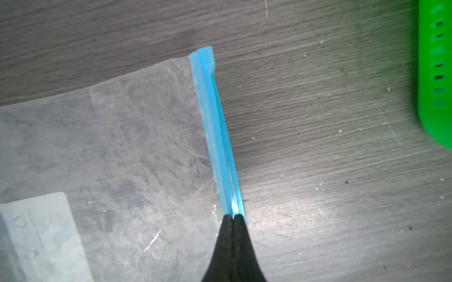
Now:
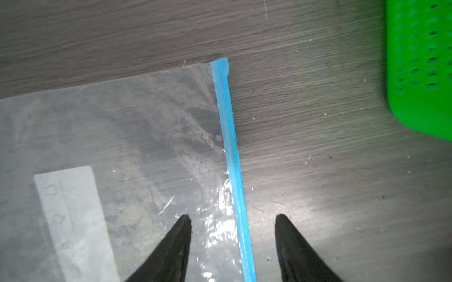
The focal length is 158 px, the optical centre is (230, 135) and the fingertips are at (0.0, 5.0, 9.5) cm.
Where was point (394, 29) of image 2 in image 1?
[431, 24]
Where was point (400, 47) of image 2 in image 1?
[439, 48]
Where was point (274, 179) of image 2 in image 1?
[279, 209]
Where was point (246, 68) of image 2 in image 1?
[243, 78]
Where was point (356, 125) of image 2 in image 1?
[378, 143]
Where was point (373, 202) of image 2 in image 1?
[398, 234]
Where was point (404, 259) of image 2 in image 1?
out of view
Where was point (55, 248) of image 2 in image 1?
out of view
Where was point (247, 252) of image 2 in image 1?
out of view
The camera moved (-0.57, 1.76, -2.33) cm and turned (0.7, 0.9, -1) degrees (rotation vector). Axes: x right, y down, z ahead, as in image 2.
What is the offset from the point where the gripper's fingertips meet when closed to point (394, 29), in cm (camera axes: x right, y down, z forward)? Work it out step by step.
Same point in image 1: (431, 24)
Lens distortion: small
Without the rotation = (431, 24) rotated by (-0.7, -0.9, 1) degrees = (425, 32)
Disparity in x = 425 − 394 = 31 px
Pixels from centre = 425 − 230 = 195 px
Depth = (focal length × move right − pixels from centre × move ahead) ÷ disparity = (158 × (-0.57) − 195 × (-2.33)) ÷ 31 = (-90.06 − (-454.35)) ÷ 31 = 364.29 ÷ 31 = 11.8 cm
Right of the camera ≈ 12.4 cm
Down from the camera ≈ -7.5 cm
From the fingertips = (right, down, depth) − fingertips = (12.4, -7.5, 11.8) − (0.0, 5.0, 9.5) = (12.4, -12.5, 2.3) cm
Between the fingers? no
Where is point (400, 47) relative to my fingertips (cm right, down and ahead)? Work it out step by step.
Same point in image 1: (439, 48)
Lens distortion: small
Without the rotation = (439, 48) rotated by (-0.7, -0.9, 1) degrees = (432, 56)
Disparity in x = 432 − 400 = 32 px
Pixels from centre = 432 − 230 = 202 px
Depth = (focal length × move right − pixels from centre × move ahead) ÷ disparity = (158 × (-0.57) − 202 × (-2.33)) ÷ 32 = (-90.06 − (-470.66)) ÷ 32 = 380.6 ÷ 32 = 11.9 cm
Right of the camera ≈ 12.9 cm
Down from the camera ≈ -6.3 cm
From the fingertips = (right, down, depth) − fingertips = (12.9, -6.3, 11.9) − (0.0, 5.0, 9.5) = (12.9, -11.3, 2.4) cm
Between the fingers? no
